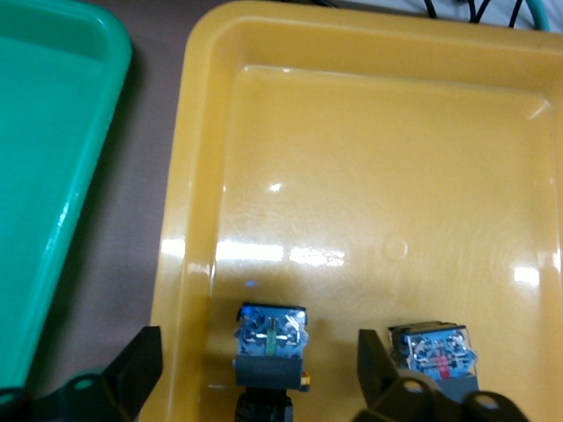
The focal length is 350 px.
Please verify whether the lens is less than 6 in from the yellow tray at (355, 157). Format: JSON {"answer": false}
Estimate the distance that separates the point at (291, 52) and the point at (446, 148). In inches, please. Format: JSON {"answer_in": 4.6}
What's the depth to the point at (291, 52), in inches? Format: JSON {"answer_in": 8.4}
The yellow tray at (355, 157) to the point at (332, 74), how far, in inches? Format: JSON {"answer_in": 2.3}
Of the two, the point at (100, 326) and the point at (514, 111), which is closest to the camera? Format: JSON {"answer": "point at (100, 326)"}
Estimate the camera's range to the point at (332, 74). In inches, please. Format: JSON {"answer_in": 8.9}
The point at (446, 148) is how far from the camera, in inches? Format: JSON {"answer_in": 8.8}
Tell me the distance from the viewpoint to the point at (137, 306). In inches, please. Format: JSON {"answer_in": 7.7}
